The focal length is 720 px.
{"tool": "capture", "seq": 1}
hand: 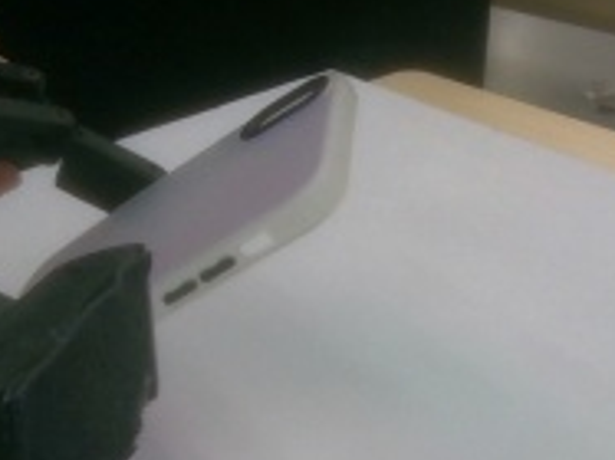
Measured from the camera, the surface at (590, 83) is 230.0 centimeters away.
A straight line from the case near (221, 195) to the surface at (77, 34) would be 88.4 centimeters long.
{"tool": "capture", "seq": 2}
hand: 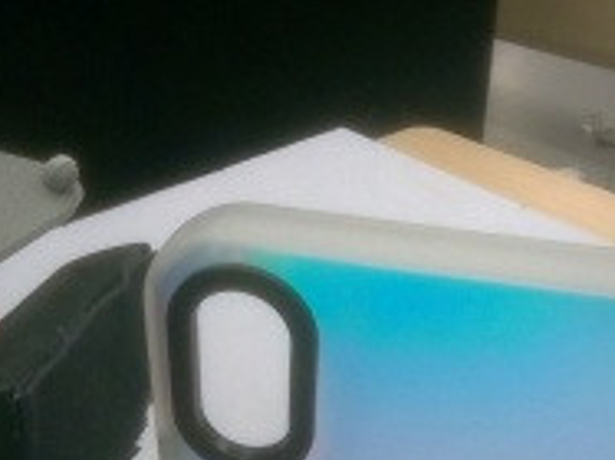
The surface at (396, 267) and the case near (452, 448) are 2.3 centimeters apart.
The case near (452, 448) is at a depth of 8.1 centimeters.
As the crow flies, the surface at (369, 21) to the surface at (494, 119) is 93.2 centimeters.
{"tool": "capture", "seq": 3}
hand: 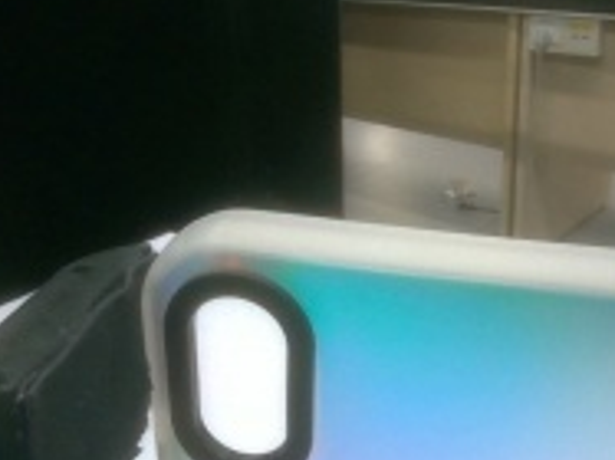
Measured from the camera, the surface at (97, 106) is 134.8 centimeters away.
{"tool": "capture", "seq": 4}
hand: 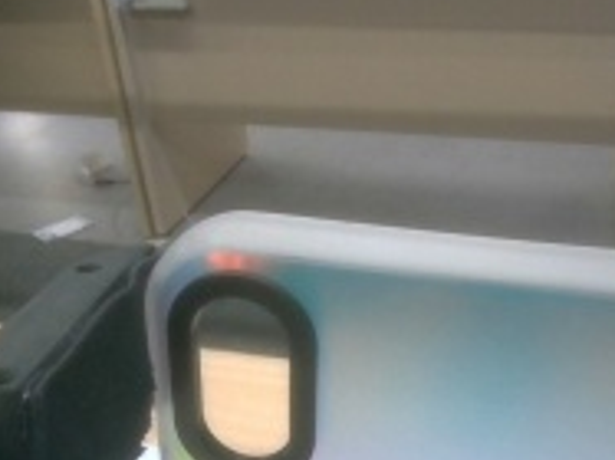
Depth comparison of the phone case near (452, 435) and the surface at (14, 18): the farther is the surface at (14, 18).
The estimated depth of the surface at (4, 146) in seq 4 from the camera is 253.4 centimeters.
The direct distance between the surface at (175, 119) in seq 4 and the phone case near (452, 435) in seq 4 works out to 169.3 centimeters.
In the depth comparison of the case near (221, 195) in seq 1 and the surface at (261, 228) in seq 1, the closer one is the surface at (261, 228) in seq 1.
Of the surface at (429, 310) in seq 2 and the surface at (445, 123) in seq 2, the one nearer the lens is the surface at (429, 310) in seq 2.
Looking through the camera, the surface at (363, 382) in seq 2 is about 7.9 centimeters away.
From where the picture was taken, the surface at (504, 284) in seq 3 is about 7.4 centimeters away.
